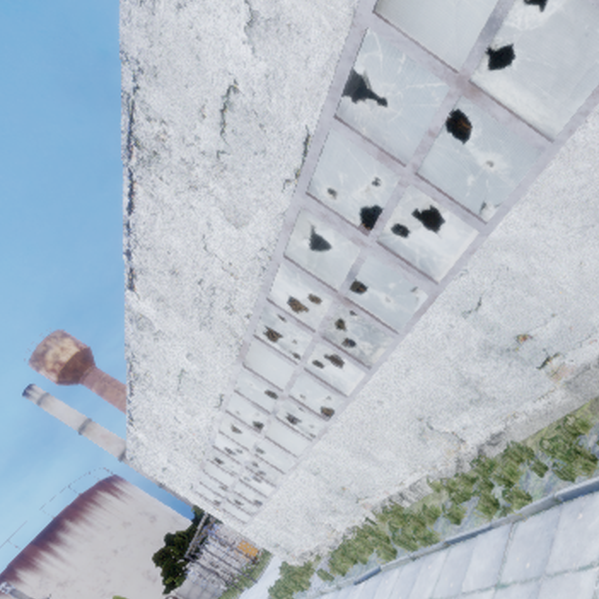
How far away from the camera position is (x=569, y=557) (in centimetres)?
545

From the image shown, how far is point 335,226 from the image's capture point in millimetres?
7955

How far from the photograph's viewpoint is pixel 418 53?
5777 millimetres

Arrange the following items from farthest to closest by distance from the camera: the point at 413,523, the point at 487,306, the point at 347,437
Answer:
the point at 347,437, the point at 413,523, the point at 487,306

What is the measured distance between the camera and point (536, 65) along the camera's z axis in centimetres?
1470

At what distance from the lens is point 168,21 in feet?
23.9

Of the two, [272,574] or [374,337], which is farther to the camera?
[272,574]

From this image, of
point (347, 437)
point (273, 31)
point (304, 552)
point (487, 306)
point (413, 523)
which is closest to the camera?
point (273, 31)

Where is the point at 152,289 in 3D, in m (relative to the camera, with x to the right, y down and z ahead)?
(-2.89, -0.13, 11.83)

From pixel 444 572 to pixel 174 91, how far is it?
8.17 meters

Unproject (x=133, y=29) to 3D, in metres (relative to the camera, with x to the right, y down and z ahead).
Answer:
(-1.97, -3.30, 7.66)

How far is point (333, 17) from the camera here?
19.8ft

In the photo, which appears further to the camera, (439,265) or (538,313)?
(439,265)

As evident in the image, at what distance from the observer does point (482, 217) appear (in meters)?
6.61

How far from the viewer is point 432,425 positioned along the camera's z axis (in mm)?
9793

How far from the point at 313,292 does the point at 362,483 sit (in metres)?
16.5

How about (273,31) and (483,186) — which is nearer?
(273,31)

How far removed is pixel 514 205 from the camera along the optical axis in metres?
6.14

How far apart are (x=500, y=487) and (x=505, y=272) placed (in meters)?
3.80

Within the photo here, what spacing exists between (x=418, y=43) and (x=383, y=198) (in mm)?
25156

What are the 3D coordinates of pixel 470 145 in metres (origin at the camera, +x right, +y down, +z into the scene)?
(4.15, -3.64, 13.13)

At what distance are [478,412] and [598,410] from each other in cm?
222

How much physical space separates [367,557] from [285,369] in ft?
44.4
